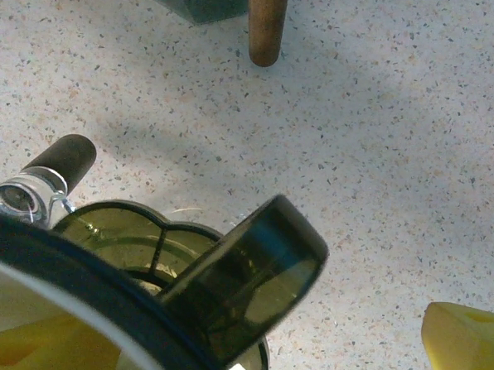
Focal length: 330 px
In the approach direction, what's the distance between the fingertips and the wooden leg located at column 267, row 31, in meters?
0.126 m from the fingertips.
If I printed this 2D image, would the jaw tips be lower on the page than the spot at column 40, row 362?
No.
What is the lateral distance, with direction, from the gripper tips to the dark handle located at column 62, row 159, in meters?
Close to 0.094 m left.
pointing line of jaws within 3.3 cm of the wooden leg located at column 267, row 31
no
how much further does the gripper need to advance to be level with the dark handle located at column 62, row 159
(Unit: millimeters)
Roughly 71 mm.
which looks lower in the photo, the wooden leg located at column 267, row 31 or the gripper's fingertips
In the photo, the gripper's fingertips appear lower than the wooden leg located at column 267, row 31.
